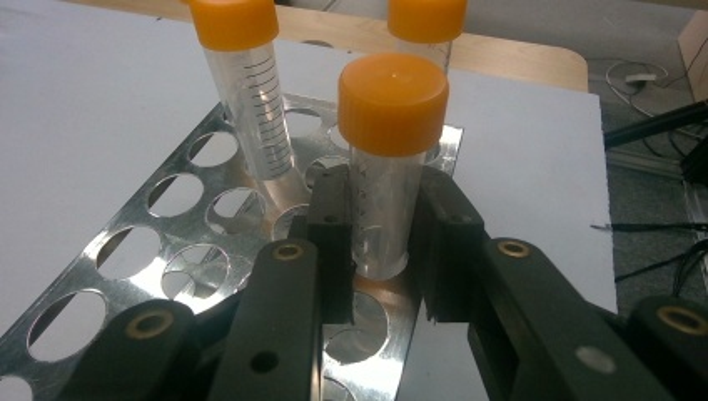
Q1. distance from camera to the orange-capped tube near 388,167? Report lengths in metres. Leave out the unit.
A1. 0.069

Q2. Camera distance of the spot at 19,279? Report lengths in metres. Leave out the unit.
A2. 0.186

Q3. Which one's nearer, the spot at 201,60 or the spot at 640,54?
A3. spot at 201,60

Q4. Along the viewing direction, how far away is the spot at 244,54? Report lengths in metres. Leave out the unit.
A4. 0.092

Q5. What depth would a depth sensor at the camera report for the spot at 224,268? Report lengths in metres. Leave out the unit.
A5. 0.105

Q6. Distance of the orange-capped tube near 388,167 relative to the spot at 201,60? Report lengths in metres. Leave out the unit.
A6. 0.298

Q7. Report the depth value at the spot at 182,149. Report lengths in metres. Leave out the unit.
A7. 0.136

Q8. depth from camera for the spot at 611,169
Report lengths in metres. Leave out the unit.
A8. 1.161

